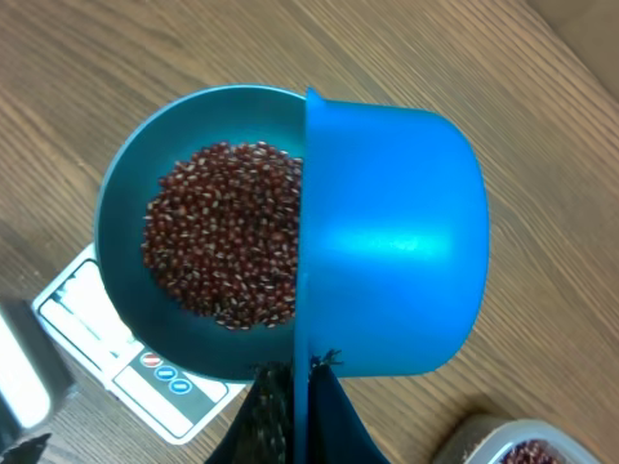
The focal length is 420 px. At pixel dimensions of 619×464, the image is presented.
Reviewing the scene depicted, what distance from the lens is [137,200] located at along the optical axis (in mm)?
257

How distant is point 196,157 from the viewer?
278 mm

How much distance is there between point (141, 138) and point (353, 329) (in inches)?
7.14

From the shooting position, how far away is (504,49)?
37.2cm

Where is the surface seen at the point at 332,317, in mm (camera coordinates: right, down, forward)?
(5, 20, 97)

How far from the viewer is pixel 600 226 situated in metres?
0.382

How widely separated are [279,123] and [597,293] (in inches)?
12.95

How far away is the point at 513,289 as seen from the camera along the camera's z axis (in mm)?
368

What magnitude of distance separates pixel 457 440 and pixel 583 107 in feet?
1.038

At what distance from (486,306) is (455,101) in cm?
18.0

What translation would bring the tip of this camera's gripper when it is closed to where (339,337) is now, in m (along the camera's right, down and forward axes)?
(0.008, -0.010, 0.004)

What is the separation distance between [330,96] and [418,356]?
0.925ft

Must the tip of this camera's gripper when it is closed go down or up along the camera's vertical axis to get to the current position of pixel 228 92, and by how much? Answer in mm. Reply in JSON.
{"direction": "up", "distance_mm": 113}

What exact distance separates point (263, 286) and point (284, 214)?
0.167 ft

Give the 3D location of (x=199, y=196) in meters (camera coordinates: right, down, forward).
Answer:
(-0.073, -0.023, 0.276)

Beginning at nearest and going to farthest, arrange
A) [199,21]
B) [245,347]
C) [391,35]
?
[245,347] → [199,21] → [391,35]

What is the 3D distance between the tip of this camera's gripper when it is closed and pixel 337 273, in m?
0.026

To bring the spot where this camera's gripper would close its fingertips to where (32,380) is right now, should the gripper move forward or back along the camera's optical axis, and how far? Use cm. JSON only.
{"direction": "forward", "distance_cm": 1.8}

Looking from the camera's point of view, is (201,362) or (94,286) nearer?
(201,362)

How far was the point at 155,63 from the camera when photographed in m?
0.326

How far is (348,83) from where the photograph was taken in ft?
1.147

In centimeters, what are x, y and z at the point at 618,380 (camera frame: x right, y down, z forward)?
(28.4, 13.7, 38.3)

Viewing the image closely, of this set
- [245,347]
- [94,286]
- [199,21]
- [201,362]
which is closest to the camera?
[201,362]

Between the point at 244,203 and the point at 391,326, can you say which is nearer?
the point at 391,326

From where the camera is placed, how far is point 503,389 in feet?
1.198

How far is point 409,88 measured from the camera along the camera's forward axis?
35.7cm

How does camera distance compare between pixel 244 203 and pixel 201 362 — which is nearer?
pixel 201 362
